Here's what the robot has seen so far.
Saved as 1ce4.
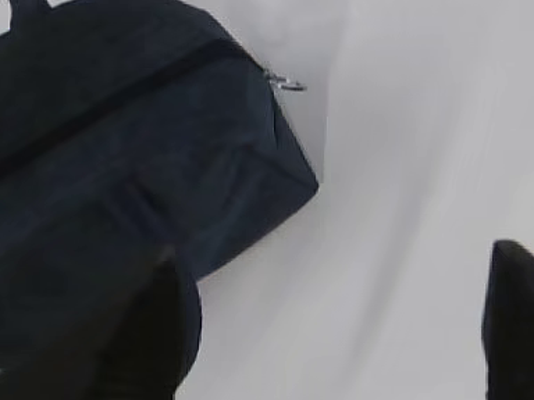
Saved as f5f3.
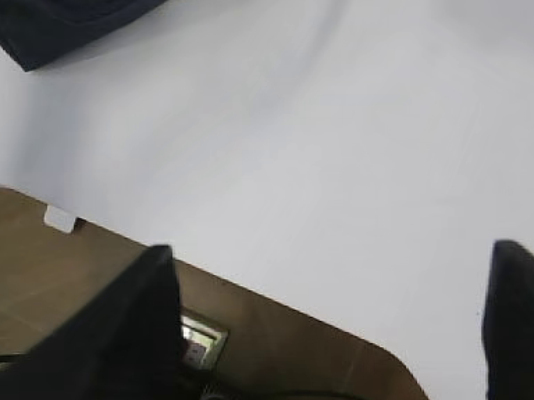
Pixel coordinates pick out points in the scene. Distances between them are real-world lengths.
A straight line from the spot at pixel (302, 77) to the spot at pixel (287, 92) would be 0.016 m long.
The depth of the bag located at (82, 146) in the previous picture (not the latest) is 0.323 m.
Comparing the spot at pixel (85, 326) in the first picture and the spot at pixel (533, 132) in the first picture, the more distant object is the spot at pixel (533, 132) in the first picture.
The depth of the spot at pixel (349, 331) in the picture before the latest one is 0.447 m.
